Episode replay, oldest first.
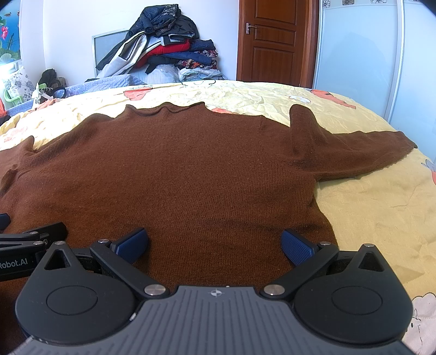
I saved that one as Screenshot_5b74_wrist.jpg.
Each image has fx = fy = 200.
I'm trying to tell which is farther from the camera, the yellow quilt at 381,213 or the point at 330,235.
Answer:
The yellow quilt at 381,213.
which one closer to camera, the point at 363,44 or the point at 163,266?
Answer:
The point at 163,266.
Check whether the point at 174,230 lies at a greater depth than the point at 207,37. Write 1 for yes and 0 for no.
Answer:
0
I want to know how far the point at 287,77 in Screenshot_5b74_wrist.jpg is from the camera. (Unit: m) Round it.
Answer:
2.10 meters.
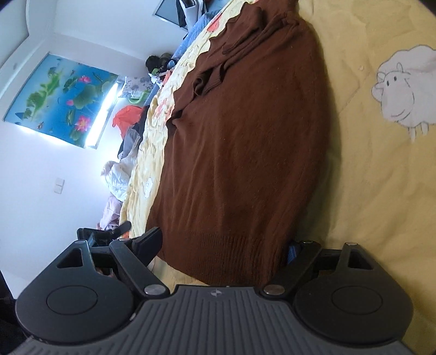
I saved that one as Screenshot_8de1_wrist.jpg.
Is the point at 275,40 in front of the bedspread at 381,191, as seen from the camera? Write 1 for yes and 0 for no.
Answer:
0
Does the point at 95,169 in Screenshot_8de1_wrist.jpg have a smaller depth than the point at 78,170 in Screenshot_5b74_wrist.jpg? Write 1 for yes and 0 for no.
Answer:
0
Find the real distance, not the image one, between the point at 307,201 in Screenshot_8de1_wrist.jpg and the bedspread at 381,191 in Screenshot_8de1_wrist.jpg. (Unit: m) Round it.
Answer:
0.05 meters.
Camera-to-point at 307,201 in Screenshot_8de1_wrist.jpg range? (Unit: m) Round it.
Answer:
0.13 meters.
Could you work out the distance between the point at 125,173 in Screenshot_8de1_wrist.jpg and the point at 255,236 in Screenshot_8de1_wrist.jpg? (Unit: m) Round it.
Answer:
0.91 meters.
